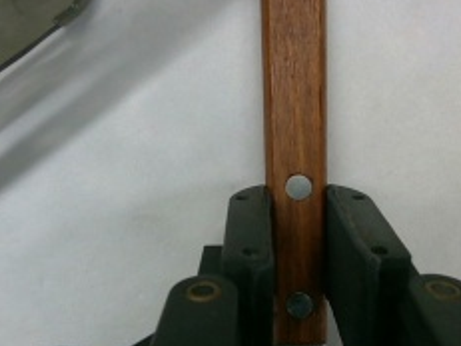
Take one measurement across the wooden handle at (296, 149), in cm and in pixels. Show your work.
True size ≈ 1.2 cm
Opposite edges: (266, 149), (324, 149)
Size in pixels = 324 − 266 = 58 px
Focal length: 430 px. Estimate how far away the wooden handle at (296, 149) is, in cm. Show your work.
Depth = focal length × true size / size in pixels = 430 × 1.2 / 58 = 8.9 cm
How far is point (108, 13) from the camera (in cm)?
11.4
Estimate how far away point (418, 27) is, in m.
0.113
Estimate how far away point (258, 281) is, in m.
0.068
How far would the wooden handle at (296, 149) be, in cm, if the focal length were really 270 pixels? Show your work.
Depth = focal length × true size / size in pixels = 270 × 1.2 / 58 = 5.6 cm
